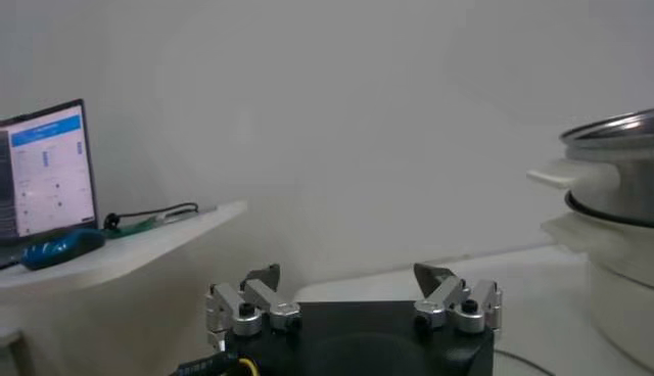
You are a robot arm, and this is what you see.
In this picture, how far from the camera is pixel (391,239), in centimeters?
Approx. 67.7 cm
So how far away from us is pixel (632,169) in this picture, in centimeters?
Approx. 26.4 cm
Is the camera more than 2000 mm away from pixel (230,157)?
No
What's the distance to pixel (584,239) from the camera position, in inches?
Approx. 12.0 in
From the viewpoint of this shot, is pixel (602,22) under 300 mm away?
No
